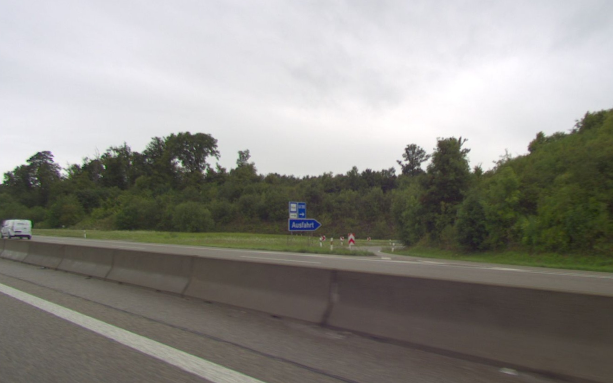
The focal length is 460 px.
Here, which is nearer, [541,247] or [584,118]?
[541,247]

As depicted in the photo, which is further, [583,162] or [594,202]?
[583,162]

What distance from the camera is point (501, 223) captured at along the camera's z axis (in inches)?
1296

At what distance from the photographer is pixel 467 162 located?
141 feet

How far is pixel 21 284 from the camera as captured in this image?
38.5ft

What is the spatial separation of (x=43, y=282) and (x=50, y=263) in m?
4.18

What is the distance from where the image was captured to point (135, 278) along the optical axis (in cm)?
1102

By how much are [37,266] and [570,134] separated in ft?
145

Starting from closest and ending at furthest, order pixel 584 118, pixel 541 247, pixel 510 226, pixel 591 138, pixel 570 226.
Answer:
pixel 570 226
pixel 541 247
pixel 510 226
pixel 591 138
pixel 584 118

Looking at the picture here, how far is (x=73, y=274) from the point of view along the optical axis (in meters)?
13.9

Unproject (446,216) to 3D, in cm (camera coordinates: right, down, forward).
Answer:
(1331, 229, 4241)

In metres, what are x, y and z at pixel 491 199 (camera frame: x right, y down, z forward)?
(14.71, 0.64, 35.40)

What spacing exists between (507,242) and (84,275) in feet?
93.8

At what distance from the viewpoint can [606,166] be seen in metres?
29.9

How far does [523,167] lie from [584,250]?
10231mm

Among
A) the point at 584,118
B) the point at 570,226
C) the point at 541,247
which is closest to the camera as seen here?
the point at 570,226

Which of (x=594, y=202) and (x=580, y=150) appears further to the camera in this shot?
(x=580, y=150)

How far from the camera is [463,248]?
34.8m

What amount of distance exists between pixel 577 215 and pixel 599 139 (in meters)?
9.76

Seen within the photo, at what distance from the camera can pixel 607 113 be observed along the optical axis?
118ft

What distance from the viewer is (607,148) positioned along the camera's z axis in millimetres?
30189

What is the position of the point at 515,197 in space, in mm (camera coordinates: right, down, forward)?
(14831, 425, 31419)

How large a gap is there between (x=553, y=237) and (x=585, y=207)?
8.46ft
